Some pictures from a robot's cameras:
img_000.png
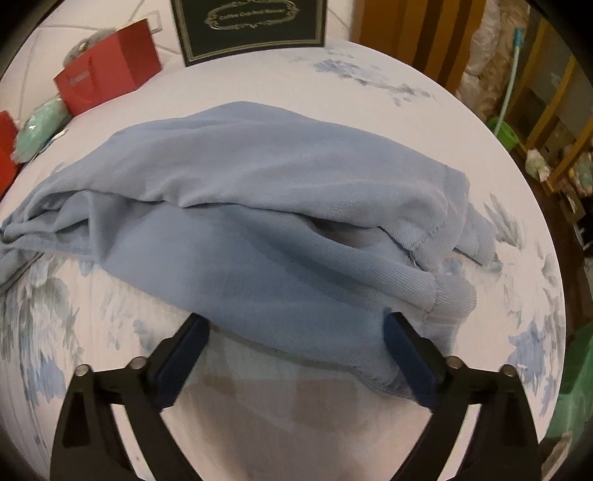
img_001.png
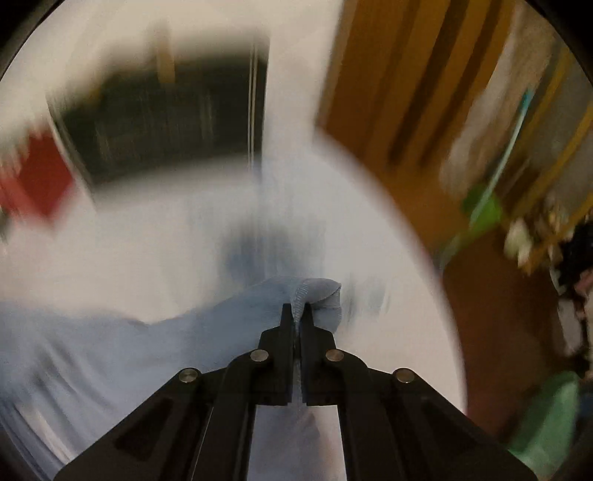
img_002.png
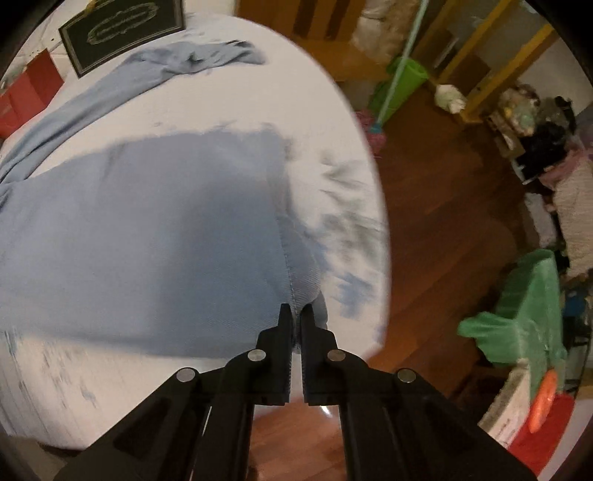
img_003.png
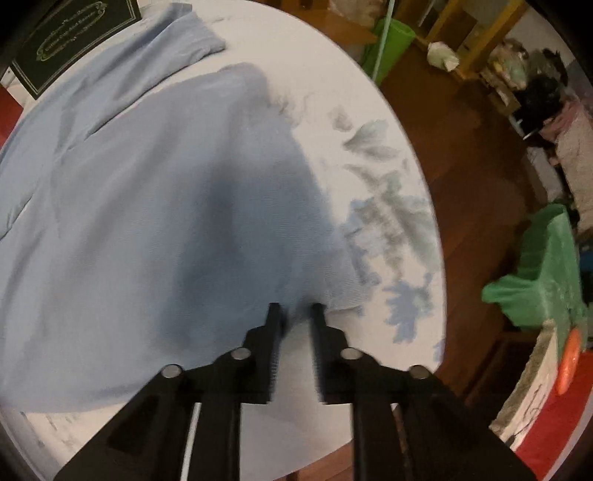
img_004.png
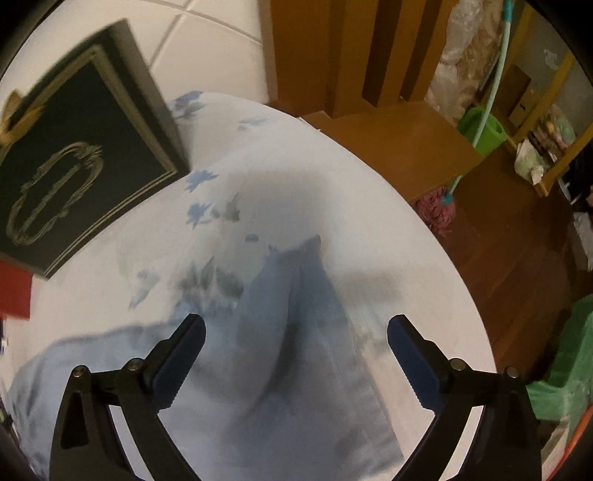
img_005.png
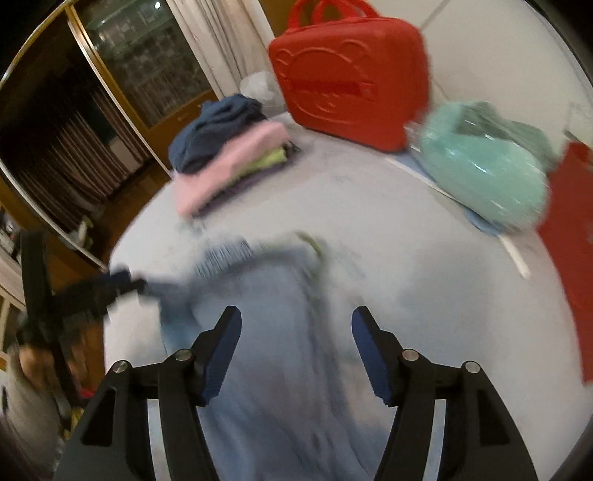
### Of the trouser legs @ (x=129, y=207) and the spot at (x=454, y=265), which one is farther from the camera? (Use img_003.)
The spot at (x=454, y=265), it's more distant.

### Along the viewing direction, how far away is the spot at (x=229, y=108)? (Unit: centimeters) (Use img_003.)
Looks like 15.3 centimetres.

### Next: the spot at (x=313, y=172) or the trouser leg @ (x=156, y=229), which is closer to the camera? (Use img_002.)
Closer: the trouser leg @ (x=156, y=229)

